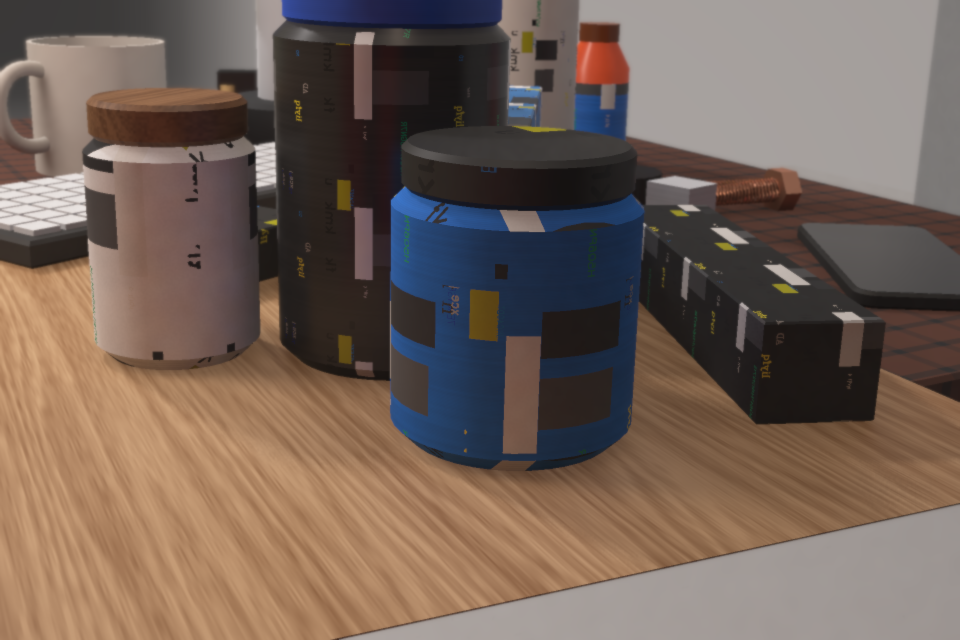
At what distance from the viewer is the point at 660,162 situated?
0.97 metres

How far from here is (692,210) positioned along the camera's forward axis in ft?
2.00

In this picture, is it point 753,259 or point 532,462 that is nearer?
point 532,462

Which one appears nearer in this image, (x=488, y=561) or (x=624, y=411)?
(x=488, y=561)

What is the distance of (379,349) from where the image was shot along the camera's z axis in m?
0.47

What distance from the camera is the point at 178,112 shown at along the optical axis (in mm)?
452

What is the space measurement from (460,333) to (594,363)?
4.3 cm

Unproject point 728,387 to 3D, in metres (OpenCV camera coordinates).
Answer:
(0.092, 0.025, 0.467)

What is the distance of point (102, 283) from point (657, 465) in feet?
0.72

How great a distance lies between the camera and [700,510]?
37.4 cm

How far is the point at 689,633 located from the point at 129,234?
182.4cm

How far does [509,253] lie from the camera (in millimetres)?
372

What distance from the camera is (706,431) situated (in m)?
0.43

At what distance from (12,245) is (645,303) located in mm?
310

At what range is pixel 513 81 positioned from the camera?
2.580ft

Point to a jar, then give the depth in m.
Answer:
[514, 295], 0.375 m

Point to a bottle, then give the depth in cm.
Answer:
[601, 81], 92.2 cm

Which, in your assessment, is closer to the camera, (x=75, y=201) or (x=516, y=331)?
(x=516, y=331)

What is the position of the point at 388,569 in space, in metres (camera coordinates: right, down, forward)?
(-0.024, 0.066, 0.334)
